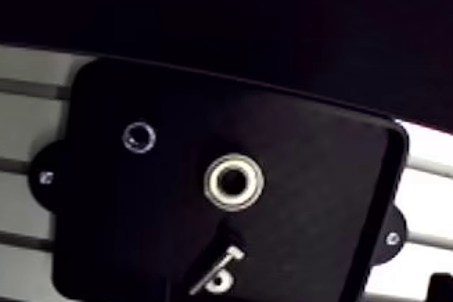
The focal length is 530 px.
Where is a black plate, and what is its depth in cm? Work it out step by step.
Location: (140, 223)
Opposite edges: (32, 167), (380, 229)
Apparent size = √((380 − 32)² + (229 − 167)²) = 353 px
Actual size ≈ 21.9 cm
Depth = focal length × actual size / apparent size = 530 × 21.9 / 353 = 32.9 cm
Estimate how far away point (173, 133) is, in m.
0.305
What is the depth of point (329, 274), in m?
0.345
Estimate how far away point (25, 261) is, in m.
0.341
